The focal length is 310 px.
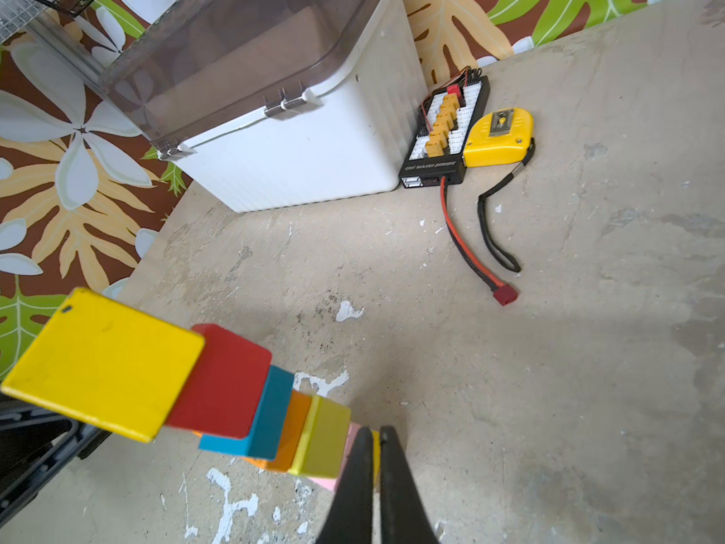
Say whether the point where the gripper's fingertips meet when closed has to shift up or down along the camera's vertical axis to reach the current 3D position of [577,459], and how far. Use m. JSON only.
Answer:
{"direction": "down", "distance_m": 0.045}

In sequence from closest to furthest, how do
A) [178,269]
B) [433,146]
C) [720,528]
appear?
1. [720,528]
2. [433,146]
3. [178,269]

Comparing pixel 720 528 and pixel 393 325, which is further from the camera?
pixel 393 325

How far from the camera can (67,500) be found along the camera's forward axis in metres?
0.374

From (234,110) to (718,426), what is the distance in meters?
0.406

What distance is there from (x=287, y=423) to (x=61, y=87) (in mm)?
819

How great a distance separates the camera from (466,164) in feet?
0.982

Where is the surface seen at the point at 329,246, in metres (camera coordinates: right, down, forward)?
(-0.038, -0.027, 0.359)

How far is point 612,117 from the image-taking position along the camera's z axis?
0.252m

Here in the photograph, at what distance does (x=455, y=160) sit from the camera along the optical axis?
29.8 centimetres

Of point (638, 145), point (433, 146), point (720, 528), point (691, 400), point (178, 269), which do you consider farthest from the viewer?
point (178, 269)

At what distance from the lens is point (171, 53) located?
0.285 meters

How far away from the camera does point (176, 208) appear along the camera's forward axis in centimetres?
69.7

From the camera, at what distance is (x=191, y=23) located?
0.253 m

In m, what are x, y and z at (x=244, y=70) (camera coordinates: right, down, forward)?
(-0.103, -0.165, 0.270)

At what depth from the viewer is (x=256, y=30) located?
0.239m

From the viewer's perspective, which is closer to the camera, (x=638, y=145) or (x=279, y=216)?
(x=638, y=145)

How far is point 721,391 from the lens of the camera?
0.146 meters

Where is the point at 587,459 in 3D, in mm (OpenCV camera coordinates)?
(121, 94, 160)

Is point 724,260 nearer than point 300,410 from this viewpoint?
No

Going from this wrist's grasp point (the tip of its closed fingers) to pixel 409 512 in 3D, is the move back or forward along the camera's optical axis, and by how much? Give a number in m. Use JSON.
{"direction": "back", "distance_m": 0.033}

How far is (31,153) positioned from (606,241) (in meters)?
0.860

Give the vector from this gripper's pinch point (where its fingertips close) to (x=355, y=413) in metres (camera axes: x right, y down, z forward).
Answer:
(-0.007, 0.054, 0.146)

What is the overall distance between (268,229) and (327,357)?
237 millimetres

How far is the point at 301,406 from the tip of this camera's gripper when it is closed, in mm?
49

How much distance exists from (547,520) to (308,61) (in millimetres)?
323

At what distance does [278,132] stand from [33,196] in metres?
0.564
